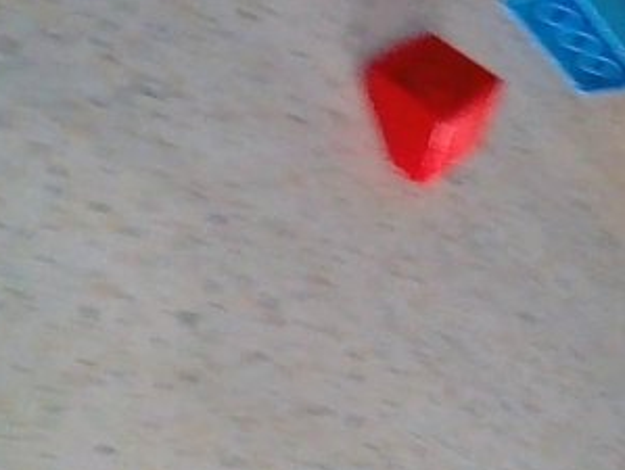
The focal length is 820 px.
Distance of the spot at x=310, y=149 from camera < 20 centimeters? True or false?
false
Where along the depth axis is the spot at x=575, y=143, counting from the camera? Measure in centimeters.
I'd say 33.7 centimeters.
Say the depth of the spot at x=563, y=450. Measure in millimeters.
Roughly 342 millimeters from the viewpoint.
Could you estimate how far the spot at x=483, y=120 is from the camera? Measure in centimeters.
It's 26.7 centimeters away.
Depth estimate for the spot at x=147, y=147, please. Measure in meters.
0.214 meters or so.
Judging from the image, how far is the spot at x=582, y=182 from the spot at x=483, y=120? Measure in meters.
About 0.097 meters apart.
